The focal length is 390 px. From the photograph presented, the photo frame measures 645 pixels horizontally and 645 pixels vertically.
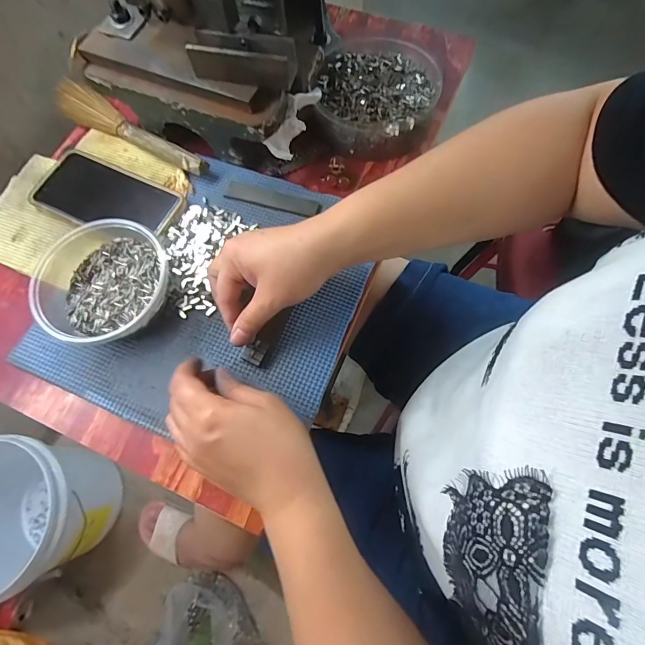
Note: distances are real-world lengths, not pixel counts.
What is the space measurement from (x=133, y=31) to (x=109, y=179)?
0.478 feet

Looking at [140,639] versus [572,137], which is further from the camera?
[140,639]

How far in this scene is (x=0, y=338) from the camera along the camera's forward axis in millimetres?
374

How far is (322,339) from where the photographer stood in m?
0.353

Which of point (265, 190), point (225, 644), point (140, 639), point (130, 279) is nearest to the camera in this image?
point (130, 279)

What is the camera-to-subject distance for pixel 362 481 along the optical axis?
431mm

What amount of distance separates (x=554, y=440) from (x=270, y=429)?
0.165 metres

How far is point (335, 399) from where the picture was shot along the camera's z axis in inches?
42.36

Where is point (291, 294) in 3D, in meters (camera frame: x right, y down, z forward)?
(-0.024, -0.021, 0.292)

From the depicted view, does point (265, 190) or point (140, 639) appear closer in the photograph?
point (265, 190)

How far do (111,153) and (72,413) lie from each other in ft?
0.947

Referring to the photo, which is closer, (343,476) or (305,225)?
(305,225)

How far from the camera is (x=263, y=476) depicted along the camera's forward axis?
0.832ft

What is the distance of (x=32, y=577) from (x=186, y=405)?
0.711 m

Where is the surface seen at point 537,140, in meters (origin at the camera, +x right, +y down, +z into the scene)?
(0.153, -0.130, 0.278)

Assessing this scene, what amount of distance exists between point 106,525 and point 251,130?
3.068ft

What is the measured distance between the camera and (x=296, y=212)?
394mm

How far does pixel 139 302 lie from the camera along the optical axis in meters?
0.344

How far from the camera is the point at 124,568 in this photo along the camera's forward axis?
94.4cm

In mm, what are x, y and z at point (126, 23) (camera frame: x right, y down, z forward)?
(-196, -299, 389)

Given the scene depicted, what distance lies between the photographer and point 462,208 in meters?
0.289

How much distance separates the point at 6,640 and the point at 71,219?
0.725 m

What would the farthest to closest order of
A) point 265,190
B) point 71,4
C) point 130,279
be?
1. point 71,4
2. point 265,190
3. point 130,279
